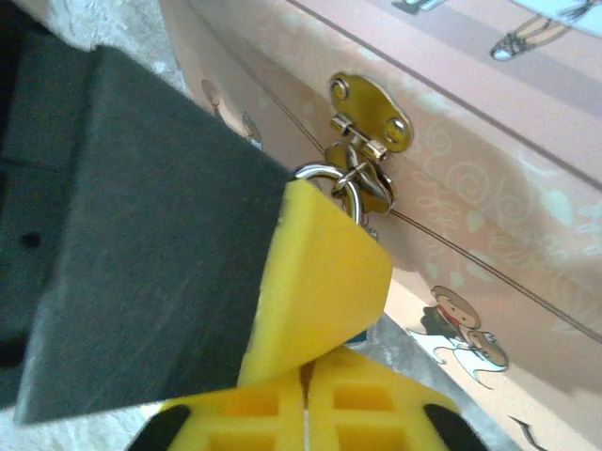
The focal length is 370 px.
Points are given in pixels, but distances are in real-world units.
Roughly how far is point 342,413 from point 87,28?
1.129ft

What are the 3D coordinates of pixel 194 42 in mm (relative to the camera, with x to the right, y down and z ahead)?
(-42, -71, 142)

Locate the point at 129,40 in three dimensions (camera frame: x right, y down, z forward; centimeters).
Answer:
(-13.2, -14.1, 27.8)

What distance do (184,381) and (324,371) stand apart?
0.03 metres

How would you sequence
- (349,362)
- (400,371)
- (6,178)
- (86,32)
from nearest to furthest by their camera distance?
1. (6,178)
2. (349,362)
3. (400,371)
4. (86,32)

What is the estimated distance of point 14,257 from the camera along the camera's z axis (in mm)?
51

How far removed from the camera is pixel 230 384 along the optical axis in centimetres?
6.3

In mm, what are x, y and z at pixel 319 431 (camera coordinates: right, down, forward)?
(3, 32, 57)

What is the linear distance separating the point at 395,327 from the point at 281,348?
0.15 m

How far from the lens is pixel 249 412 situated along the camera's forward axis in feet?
0.23

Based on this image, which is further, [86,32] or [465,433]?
[86,32]

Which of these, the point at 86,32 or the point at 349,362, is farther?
the point at 86,32

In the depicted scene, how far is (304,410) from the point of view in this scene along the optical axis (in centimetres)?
6.4

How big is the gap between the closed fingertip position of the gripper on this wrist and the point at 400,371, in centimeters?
12.2

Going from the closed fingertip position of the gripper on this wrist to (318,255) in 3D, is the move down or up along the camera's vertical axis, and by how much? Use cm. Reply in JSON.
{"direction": "up", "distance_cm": 3.1}

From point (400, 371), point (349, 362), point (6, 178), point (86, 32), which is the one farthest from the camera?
point (86, 32)

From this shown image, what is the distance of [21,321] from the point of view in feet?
0.16

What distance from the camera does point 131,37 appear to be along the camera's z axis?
0.913 ft

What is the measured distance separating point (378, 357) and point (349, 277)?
0.15 meters

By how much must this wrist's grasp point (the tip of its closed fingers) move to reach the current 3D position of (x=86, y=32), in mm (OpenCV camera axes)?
(-172, -188, 194)

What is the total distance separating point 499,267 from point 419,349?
5.49 inches

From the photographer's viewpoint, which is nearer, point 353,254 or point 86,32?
point 353,254

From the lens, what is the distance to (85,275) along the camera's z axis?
0.155ft

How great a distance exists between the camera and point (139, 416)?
211 millimetres

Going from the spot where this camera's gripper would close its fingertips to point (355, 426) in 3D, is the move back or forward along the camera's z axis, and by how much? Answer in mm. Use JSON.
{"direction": "back", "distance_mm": 35}

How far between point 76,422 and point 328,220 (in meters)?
0.24

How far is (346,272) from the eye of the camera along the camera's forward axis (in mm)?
67
